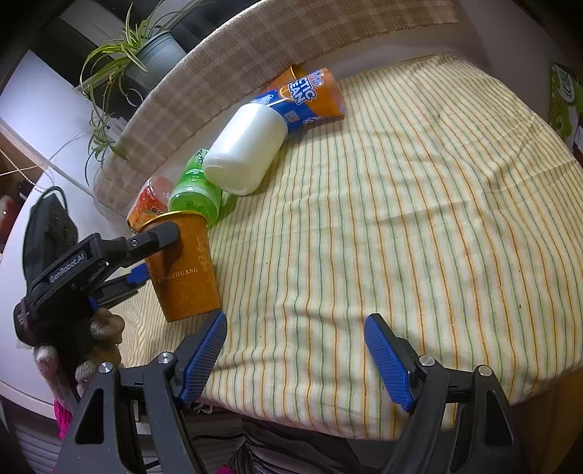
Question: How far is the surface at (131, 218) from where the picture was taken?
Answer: Around 0.335 m

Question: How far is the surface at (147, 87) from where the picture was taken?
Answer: Around 0.733 m

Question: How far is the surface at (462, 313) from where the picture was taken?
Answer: Around 0.099 m

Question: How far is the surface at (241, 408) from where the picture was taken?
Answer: Around 0.149 m

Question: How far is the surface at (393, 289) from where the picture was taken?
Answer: Around 0.133 m

